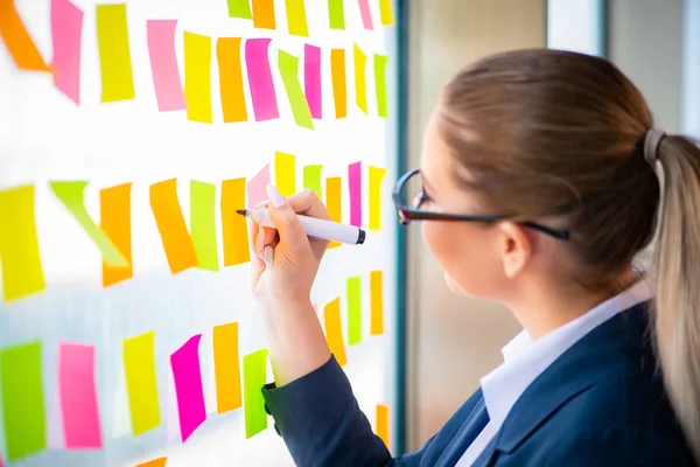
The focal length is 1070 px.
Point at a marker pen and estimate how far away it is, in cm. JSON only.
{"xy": [313, 227], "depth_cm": 86.3}
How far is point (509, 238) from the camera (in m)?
0.755
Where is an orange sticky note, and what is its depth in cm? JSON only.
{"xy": [117, 230], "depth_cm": 82.2}
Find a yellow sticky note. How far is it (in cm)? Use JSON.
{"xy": [197, 77], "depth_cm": 88.0}
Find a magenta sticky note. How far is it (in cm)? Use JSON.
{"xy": [189, 387], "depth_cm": 89.1}
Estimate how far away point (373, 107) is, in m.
1.144
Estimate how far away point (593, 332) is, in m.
0.751
